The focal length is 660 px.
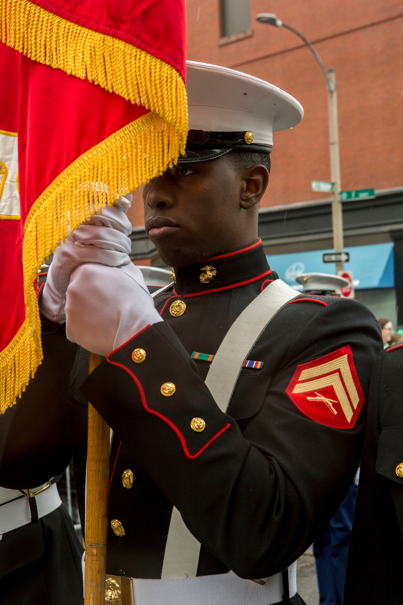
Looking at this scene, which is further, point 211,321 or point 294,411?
point 211,321

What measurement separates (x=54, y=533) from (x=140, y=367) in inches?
47.5

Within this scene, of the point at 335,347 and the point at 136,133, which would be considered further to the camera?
the point at 335,347

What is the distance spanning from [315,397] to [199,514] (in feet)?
1.25

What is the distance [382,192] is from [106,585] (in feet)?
47.6

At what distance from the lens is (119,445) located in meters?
1.69

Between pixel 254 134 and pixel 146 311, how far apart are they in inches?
28.3

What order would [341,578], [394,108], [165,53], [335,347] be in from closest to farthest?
[165,53] → [335,347] → [341,578] → [394,108]

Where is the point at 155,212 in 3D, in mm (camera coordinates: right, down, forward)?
(-119, -233, 1715)

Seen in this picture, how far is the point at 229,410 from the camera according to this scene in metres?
1.57

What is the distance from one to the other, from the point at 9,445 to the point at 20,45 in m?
0.97

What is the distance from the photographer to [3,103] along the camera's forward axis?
1.63 meters

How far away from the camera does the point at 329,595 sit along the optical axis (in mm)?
3936

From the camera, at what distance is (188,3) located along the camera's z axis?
16734mm

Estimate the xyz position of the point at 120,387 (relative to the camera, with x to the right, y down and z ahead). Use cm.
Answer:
(-16, 17, 134)

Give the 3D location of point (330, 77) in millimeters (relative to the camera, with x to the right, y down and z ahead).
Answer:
(2474, -4325, 12734)

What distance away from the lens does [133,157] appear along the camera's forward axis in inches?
51.9

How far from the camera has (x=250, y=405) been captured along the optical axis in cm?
155

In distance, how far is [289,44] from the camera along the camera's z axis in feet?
53.9

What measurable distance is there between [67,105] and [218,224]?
1.75ft

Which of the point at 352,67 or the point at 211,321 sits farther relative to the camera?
the point at 352,67

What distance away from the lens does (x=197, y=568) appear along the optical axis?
1.50 m

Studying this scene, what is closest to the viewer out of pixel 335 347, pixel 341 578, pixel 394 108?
pixel 335 347
